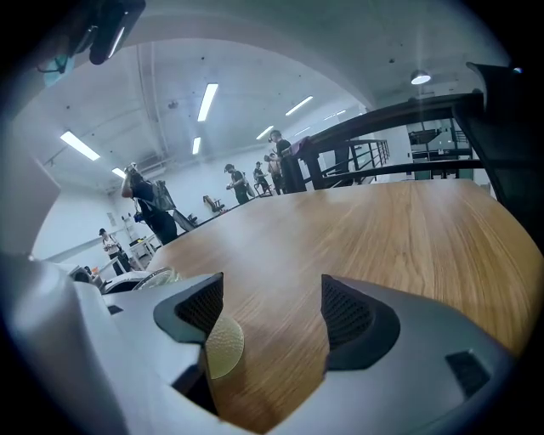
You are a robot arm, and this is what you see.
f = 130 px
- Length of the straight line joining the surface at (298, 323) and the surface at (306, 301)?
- Approximately 1.1 in.
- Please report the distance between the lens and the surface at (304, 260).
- Approximately 7.7 in.
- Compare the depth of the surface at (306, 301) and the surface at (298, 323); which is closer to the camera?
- The surface at (298, 323).
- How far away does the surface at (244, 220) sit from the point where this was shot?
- Approximately 22.6 in.
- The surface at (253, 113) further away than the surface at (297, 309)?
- Yes.
